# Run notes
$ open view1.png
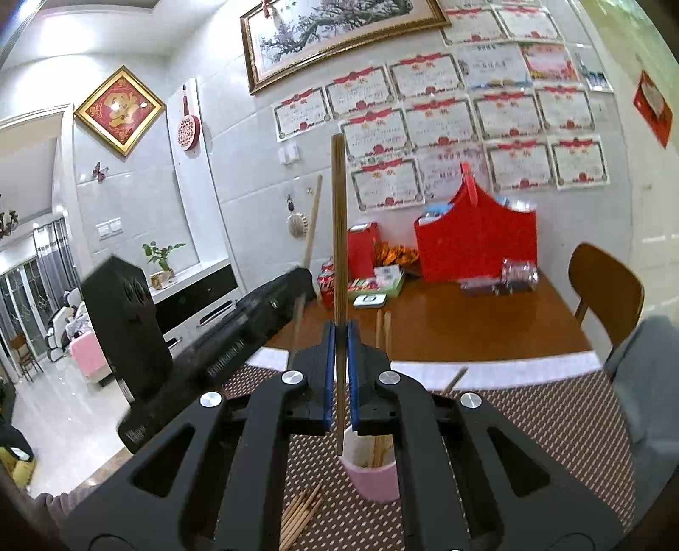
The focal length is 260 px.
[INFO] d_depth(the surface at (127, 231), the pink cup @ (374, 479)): 36 inches.
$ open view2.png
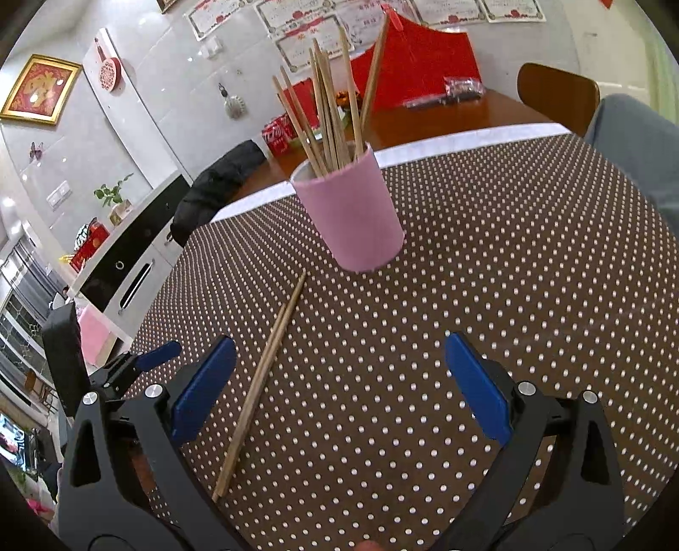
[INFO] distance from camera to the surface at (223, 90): 36 inches.
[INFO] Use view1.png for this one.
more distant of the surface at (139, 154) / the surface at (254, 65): The surface at (139, 154).
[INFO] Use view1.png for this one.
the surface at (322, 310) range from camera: 33 inches.
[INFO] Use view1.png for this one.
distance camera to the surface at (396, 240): 41 inches.
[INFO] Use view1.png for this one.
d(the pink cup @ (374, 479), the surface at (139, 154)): 73 inches.
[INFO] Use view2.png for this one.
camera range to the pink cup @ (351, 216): 9 inches.
